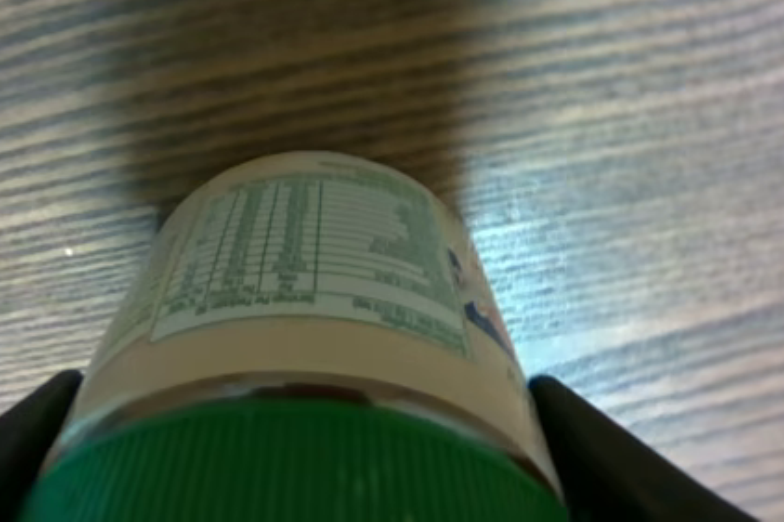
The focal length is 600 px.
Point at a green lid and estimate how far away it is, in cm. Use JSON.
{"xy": [264, 459], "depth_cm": 5.4}
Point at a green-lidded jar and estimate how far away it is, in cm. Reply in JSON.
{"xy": [301, 392], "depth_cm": 6.0}
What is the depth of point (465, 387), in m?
0.07
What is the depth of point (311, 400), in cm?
5.9
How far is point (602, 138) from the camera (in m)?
0.11
